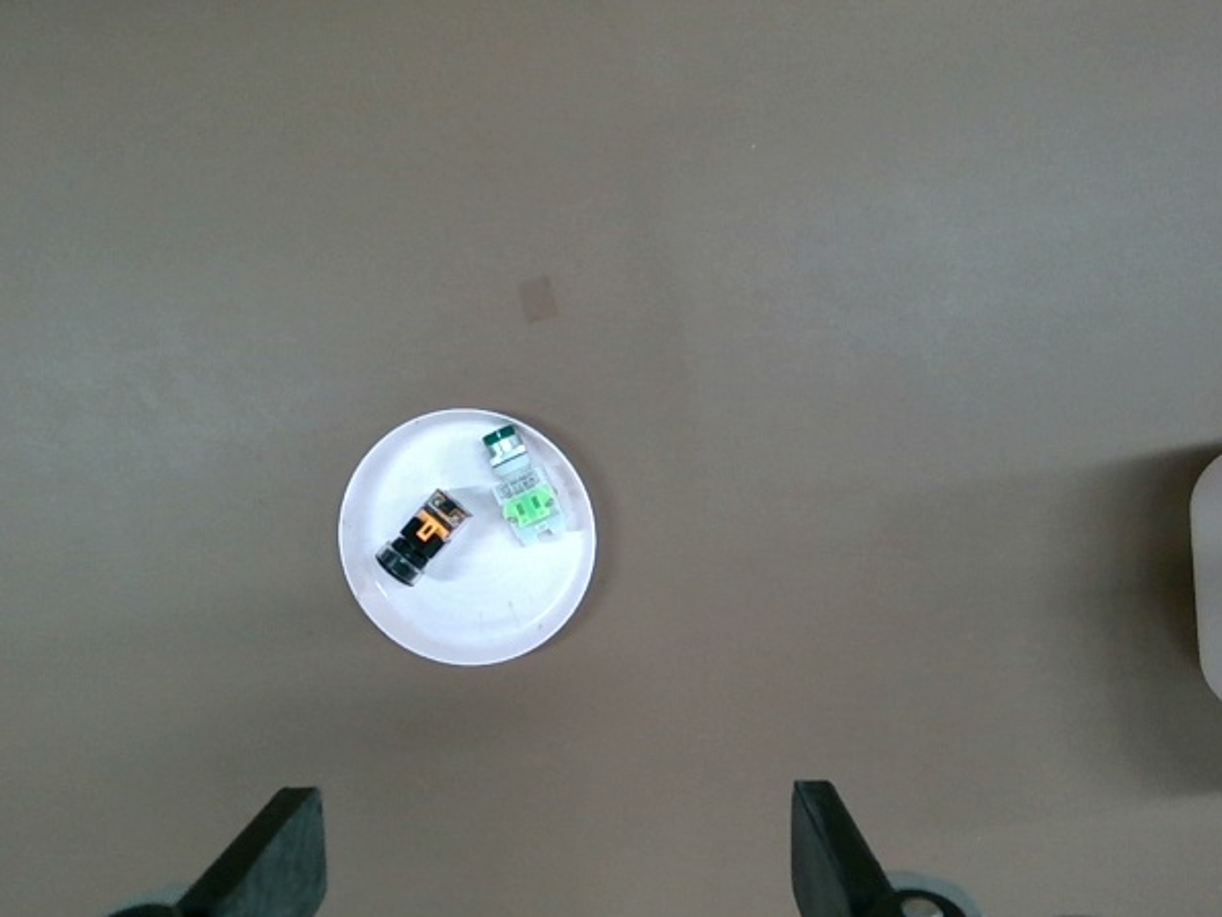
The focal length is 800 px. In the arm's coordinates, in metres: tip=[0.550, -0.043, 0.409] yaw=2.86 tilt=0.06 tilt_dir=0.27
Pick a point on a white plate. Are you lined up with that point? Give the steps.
White plate: at (491, 600)
Spot straight below the gripper: (627, 518)
Error right in the picture ≈ -0.102 m
Error up in the picture ≈ -0.058 m
Picture right, in the arm's axes = (cos(yaw), sin(yaw)) = (cos(2.86), sin(2.86)) = (-0.961, 0.278)
Picture up, in the arm's axes = (-sin(yaw), cos(yaw)) = (-0.278, -0.961)
Move = error right × picture right + error up × picture up = -0.102 × (-0.961, 0.278) + (-0.058) × (-0.278, -0.961) = (0.114, 0.027) m
Goal = tip + move = (0.550, -0.043) + (0.114, 0.027) = (0.664, -0.016) m
Length of the move = √(0.114² + 0.027²) = 0.117 m
Lined up (within 0.02 m)? 0.117 ≥ 0.02, so no
